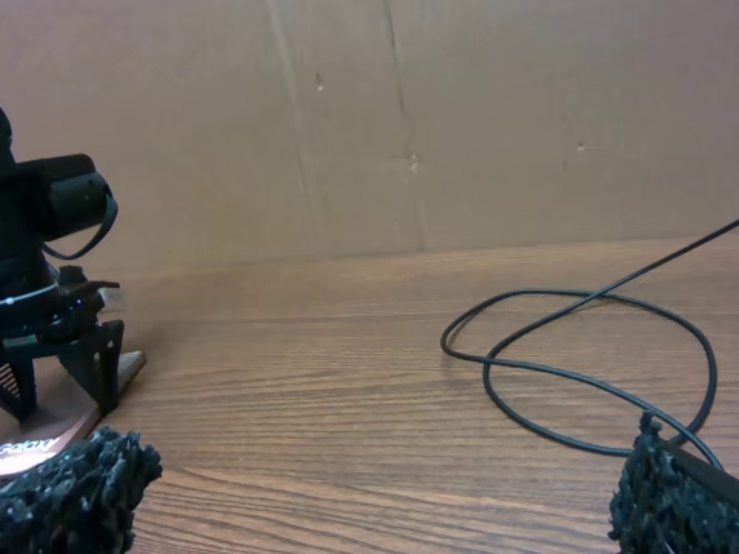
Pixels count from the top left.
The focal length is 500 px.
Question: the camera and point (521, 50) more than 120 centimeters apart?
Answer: Nope.

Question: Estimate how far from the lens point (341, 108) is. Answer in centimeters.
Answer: About 60.7 centimeters.

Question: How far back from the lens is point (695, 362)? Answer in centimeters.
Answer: About 36.4 centimeters.

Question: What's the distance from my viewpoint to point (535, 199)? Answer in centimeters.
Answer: About 58.2 centimeters.

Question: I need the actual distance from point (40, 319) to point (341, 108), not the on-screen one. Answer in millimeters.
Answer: About 387 millimeters.

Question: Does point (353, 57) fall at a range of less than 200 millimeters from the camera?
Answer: Nope.

